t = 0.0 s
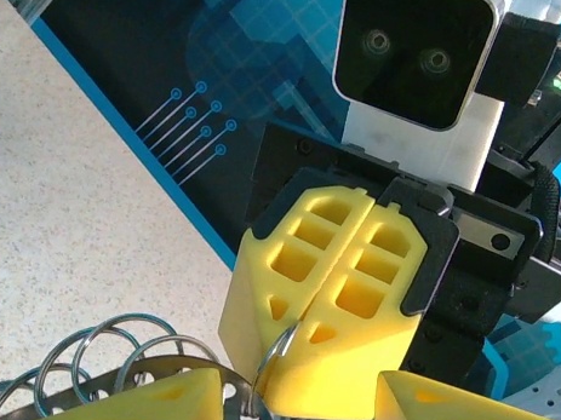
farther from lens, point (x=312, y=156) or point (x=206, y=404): point (x=312, y=156)
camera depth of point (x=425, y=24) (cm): 12.8
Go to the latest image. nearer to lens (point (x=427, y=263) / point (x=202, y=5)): point (x=427, y=263)
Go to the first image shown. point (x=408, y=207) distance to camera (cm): 14.1
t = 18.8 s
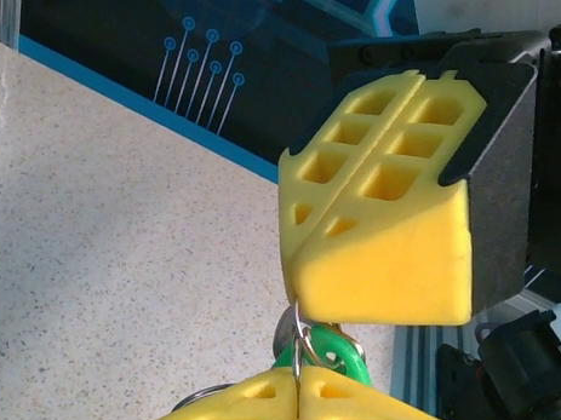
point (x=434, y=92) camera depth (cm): 11.2
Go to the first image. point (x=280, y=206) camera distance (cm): 13.6
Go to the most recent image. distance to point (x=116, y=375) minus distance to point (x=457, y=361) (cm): -14.5
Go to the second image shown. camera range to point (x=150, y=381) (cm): 38.2
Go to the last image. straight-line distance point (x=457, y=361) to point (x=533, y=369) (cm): 15.1
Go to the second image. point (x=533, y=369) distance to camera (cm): 37.5
